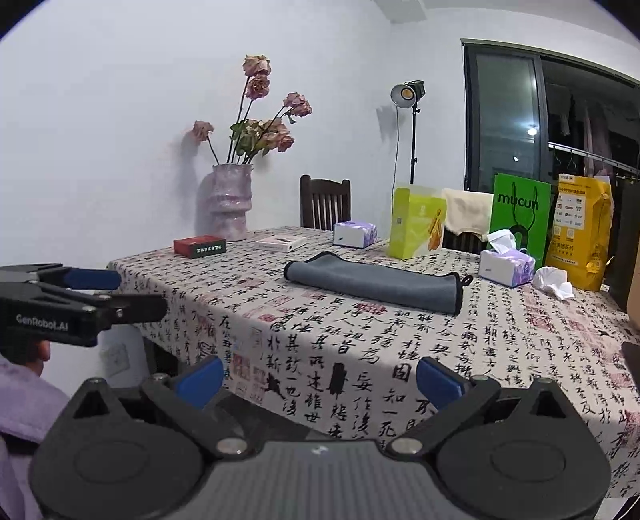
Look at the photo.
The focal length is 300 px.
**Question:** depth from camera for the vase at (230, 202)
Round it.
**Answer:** 86 cm or so.

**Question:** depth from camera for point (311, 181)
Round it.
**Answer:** 136 cm or so.

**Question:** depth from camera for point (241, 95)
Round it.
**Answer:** 90 cm or so.

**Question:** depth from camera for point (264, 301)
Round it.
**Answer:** 44 cm or so.

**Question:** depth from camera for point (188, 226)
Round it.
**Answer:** 88 cm or so.

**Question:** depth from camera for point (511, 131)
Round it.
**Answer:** 177 cm or so.

